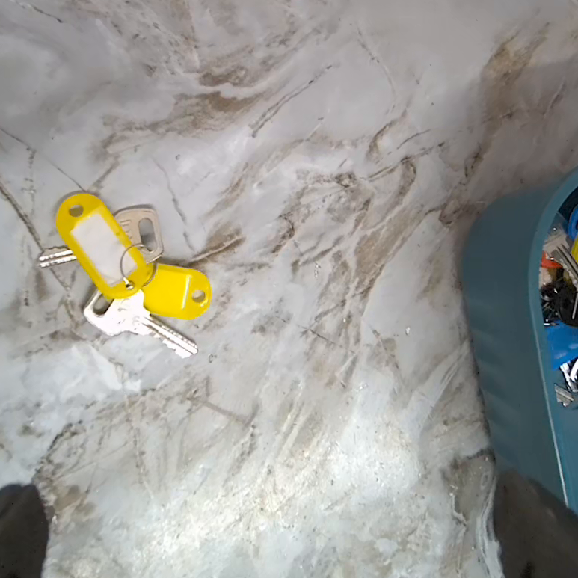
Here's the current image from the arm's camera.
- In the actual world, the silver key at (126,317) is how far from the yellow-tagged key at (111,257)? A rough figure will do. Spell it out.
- Three centimetres.
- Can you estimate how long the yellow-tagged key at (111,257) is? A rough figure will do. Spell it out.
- Five centimetres.
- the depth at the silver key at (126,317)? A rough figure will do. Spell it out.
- Twenty-three centimetres.
